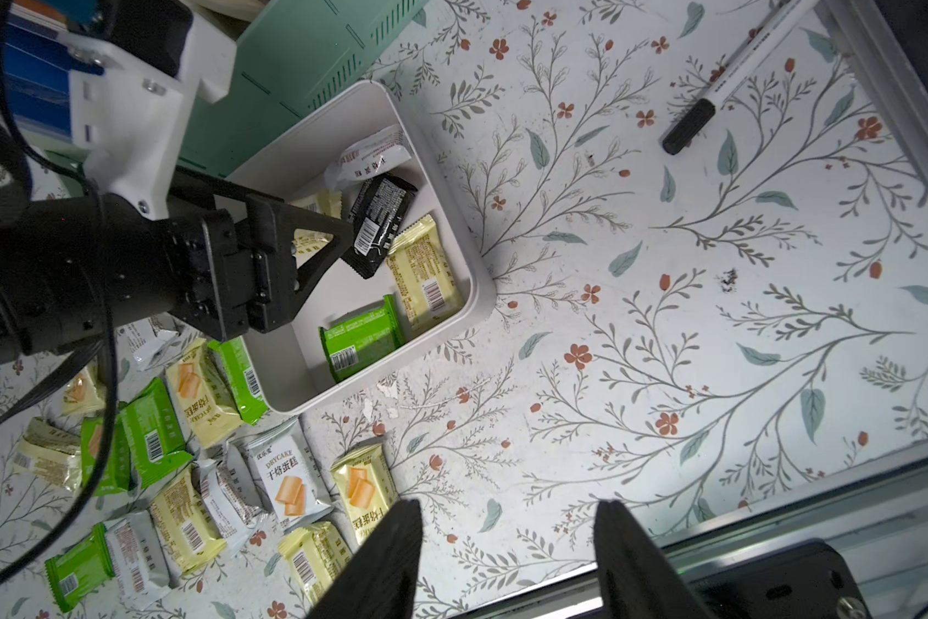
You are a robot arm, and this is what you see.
Relative to the gripper's current aim, how far over and up or down is the storage box at (454, 219)? Answer in centimeters.

Left 4.7 cm; up 1.7 cm

I'm aiming for the green packet at (359, 337): left or right from here?

Left

Suppose you drive the end effector forward by 30 cm. Would you still come up short of the storage box at (454, 219)?

No

How much does the wrist need to advance for the fingertips to be even with the green packet at (359, 337)? Answer in centimeters.

20.3 cm

